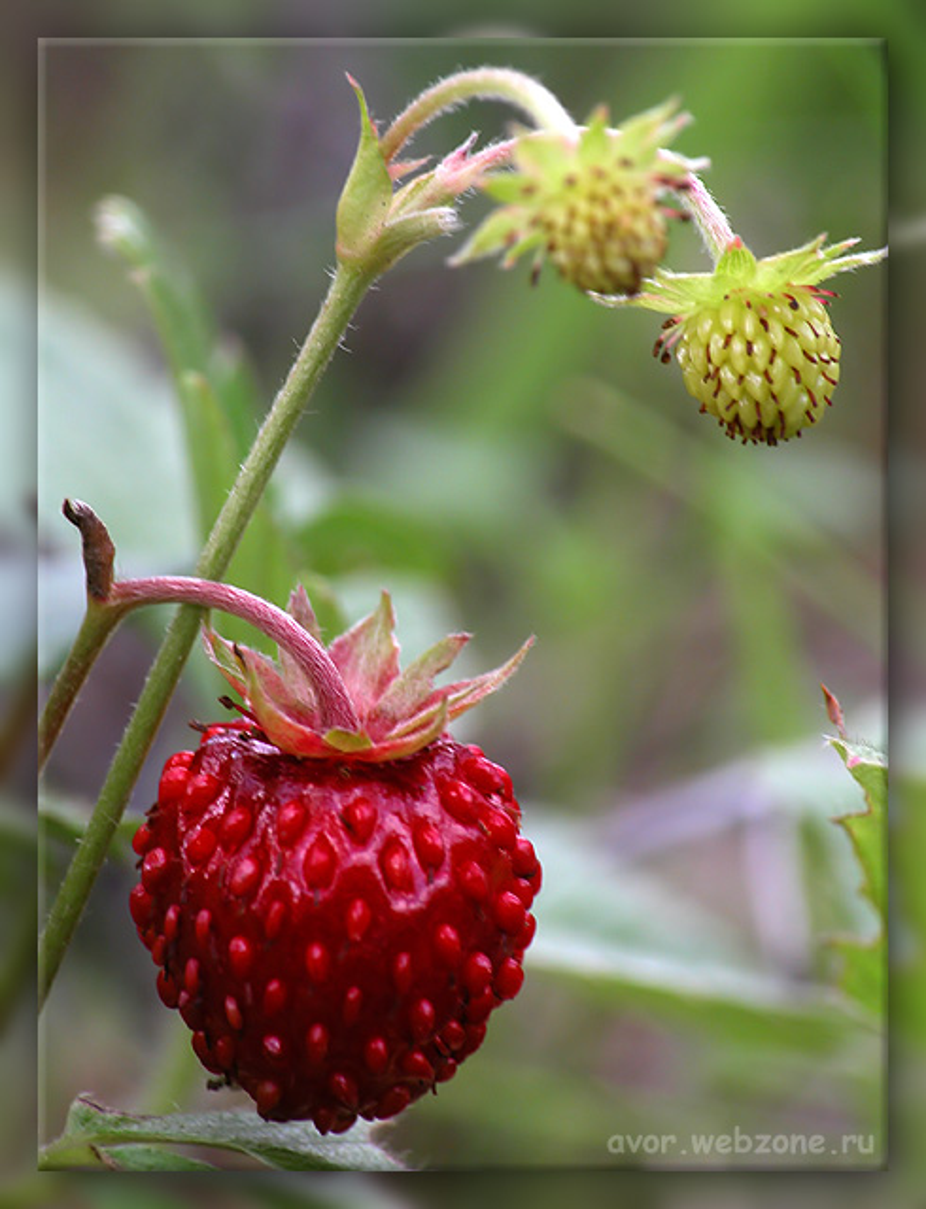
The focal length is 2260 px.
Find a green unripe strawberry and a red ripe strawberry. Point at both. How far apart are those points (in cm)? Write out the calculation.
Green unripe strawberry: pixel (756, 335), depth ≈ 7.8 cm
Red ripe strawberry: pixel (339, 883), depth ≈ 7.7 cm
Difference across the image ≈ 2.4 cm
Depth difference = 7.8 - 7.7 = 0.1 cm
Distance = sqrt(difference across the image^2 + depth difference^2) = sqrt(2.4^2 + 0.1^2) = 2.4 cm
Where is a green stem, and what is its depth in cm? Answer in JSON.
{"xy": [191, 616], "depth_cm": 8.2}
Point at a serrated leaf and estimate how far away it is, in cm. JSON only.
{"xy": [229, 1138], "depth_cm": 8.3}
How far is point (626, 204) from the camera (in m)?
0.071
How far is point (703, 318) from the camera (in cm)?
7.9
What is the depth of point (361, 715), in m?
0.082
